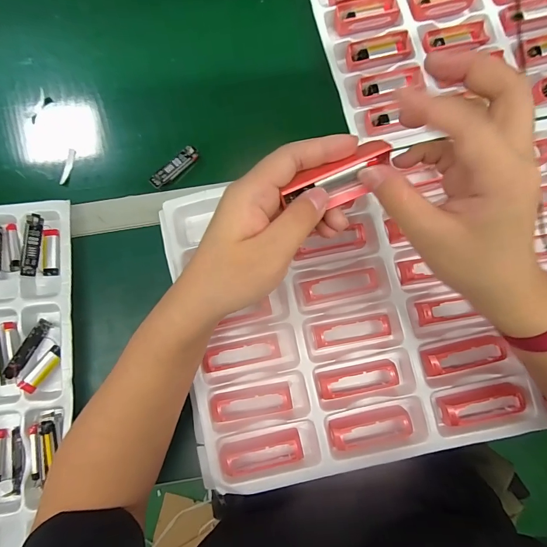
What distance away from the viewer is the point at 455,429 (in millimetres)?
346

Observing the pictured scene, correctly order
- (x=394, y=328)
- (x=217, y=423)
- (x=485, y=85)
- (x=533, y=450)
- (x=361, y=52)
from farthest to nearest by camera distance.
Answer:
(x=533, y=450) > (x=361, y=52) > (x=394, y=328) > (x=217, y=423) > (x=485, y=85)

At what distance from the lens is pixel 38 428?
358mm

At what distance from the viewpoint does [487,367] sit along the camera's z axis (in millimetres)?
356

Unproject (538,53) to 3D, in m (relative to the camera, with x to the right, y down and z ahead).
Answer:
(0.344, -0.284, 0.471)

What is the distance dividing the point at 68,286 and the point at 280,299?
24.5 cm

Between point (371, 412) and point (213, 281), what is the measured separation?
0.768 feet

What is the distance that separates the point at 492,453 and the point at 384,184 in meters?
0.477

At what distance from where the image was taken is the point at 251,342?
369 mm

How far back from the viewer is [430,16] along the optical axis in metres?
0.488

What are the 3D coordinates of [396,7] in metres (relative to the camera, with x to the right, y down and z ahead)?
(0.162, -0.349, 0.478)

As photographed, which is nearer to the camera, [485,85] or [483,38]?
[485,85]

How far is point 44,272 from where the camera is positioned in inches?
15.86

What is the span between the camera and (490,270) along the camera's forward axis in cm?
21.0

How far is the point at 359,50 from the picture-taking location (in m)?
0.462

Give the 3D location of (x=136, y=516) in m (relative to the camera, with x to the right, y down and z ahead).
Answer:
(-0.123, 0.219, 0.295)

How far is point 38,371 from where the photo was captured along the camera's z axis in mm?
372

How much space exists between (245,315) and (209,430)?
0.121m

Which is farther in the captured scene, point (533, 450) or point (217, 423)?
point (533, 450)

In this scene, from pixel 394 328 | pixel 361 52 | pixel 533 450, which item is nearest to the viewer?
pixel 394 328

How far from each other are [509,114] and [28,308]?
47.0 cm

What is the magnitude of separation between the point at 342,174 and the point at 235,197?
7.5cm

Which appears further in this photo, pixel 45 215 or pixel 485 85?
pixel 45 215
